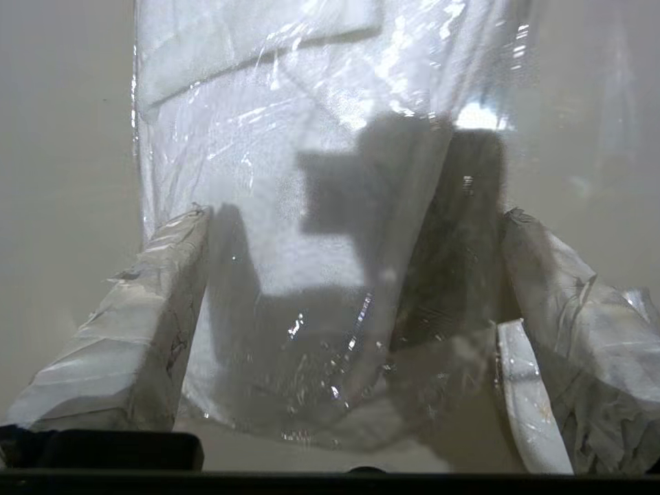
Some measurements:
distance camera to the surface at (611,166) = 12.7 inches
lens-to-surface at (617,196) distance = 12.9 inches
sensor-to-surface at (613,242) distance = 13.3 inches
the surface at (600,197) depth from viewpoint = 12.9 inches
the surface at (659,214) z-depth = 13.0 inches
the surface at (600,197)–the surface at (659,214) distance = 1.8 inches
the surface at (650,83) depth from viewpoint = 12.1 inches
